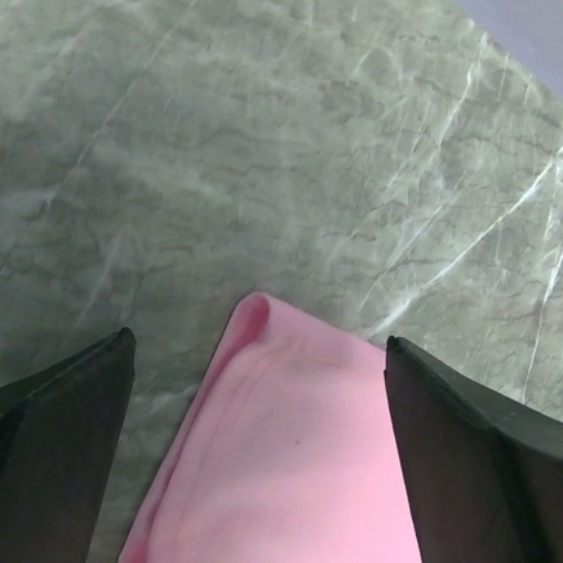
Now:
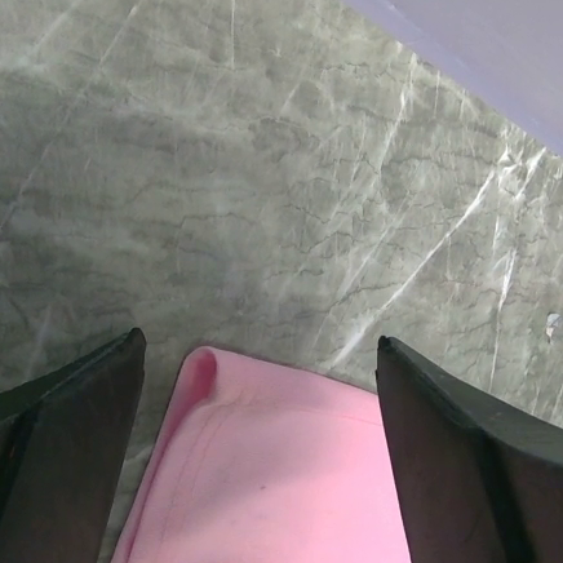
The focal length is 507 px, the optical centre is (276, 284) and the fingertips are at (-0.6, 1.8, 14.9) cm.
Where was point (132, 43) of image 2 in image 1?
out of view
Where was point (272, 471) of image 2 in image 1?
[308, 427]
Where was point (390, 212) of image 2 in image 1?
[446, 188]
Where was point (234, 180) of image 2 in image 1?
[300, 136]
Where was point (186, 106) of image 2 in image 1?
[263, 59]
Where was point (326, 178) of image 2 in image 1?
[387, 146]
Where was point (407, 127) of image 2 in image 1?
[471, 105]
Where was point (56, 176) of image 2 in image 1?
[138, 110]
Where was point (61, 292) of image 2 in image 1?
[131, 222]
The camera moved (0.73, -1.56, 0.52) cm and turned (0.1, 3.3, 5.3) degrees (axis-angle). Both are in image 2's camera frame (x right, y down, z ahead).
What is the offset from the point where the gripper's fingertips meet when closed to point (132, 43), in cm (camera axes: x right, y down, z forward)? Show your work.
In image 1: out of view, so can't triangulate
Depth ≈ 14.0 cm
Right of the camera = (x − centre x) × depth ÷ focal length = (132 − 276) × 14.0 ÷ 507 = -4.0 cm
Down from the camera = (y − centre y) × depth ÷ focal length = (43 − 284) × 14.0 ÷ 507 = -6.7 cm
From the fingertips = (right, down, depth) − fingertips = (-4.0, -6.7, 14.0) − (-0.6, 1.8, 14.9) = (-3.4, -8.5, -0.9) cm
Would closing now pinch that exact spot? no
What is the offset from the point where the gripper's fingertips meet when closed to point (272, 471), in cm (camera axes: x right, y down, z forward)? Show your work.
In image 1: (308, 427)
Lens distortion: small
Without the rotation = (308, 427) rotated by (-0.1, -3.3, -5.3) degrees = (292, 425)
Parallax in y = 425 − 471 = -46 px
Pixels from centre = 425 − 284 = 141 px
Depth = (focal length × move down − pixels from centre × move ahead) ÷ parallax = (507 × (-1.56) − 141 × 0.52) ÷ (-46) = (-790.92 − 73.32) ÷ (-46) = -864.24 ÷ (-46) = 18.8 cm
Right of the camera = (x − centre x) × depth ÷ focal length = (272 − 276) × 18.8 ÷ 507 = -0.1 cm
Down from the camera = (y − centre y) × depth ÷ focal length = (471 − 284) × 18.8 ÷ 507 = 6.9 cm
From the fingertips = (right, down, depth) − fingertips = (-0.1, 6.9, 18.8) − (-0.6, 1.8, 14.9) = (0.5, 5.1, 3.9) cm
Would closing now pinch that exact spot? no
